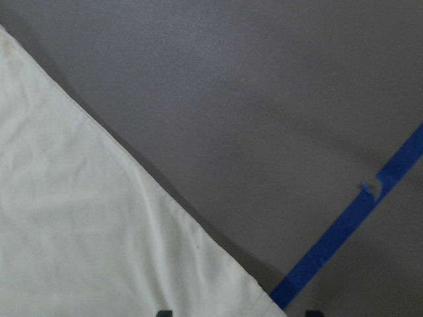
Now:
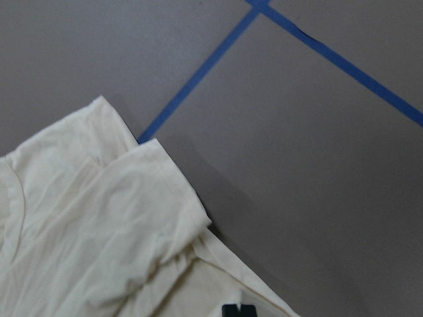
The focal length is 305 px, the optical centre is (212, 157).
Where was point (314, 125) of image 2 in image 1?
out of view
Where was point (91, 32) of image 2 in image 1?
out of view
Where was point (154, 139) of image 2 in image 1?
out of view
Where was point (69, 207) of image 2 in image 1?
out of view
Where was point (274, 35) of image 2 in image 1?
out of view
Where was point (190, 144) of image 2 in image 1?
out of view
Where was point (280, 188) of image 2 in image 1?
out of view
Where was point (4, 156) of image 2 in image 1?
out of view
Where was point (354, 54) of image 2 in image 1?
out of view
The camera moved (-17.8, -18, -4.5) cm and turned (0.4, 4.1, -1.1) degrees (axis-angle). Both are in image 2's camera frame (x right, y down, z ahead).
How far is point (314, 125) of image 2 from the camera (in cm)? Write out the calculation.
Match in image 1: out of view, so can't triangulate
Estimated depth ≈ 27.6 cm
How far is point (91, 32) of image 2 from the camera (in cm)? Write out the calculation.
Match in image 1: out of view, so can't triangulate
Estimated depth ≈ 33.7 cm
